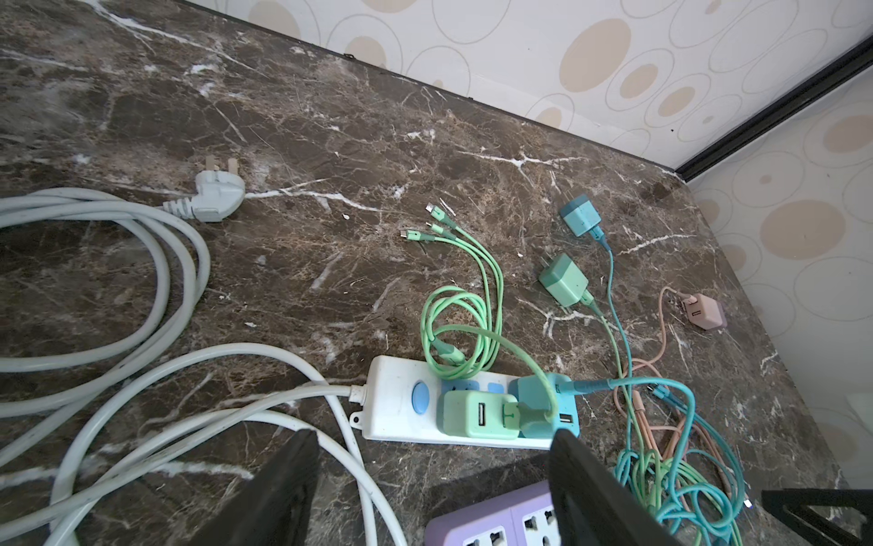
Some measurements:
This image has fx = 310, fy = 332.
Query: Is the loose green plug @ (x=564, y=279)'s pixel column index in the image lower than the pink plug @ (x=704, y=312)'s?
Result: Yes.
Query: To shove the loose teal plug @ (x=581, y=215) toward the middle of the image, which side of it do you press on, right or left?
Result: Right.
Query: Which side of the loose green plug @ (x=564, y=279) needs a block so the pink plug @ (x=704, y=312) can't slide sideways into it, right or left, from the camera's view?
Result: Right.
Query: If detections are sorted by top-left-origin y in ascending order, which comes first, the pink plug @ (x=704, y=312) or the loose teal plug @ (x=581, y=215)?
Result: The loose teal plug.
